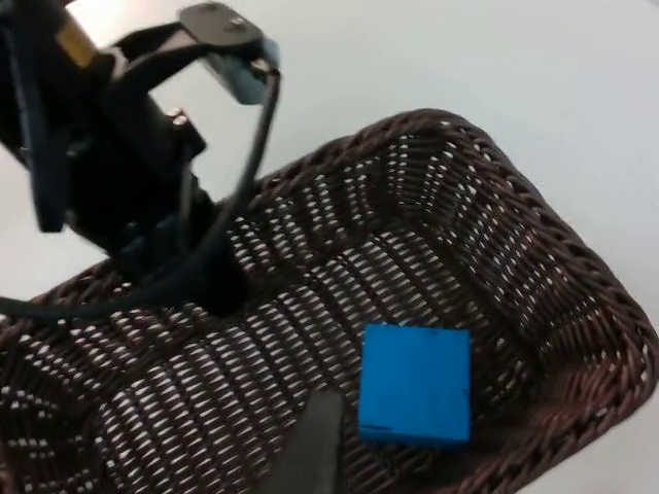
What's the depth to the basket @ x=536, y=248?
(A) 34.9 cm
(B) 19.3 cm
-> A
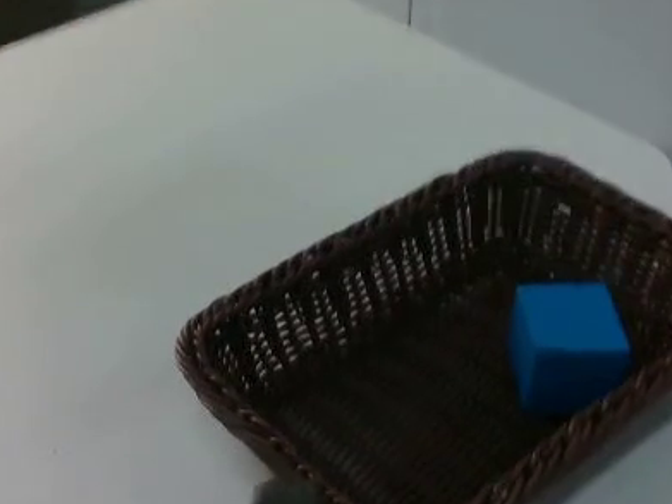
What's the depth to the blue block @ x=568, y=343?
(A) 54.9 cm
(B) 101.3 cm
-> A
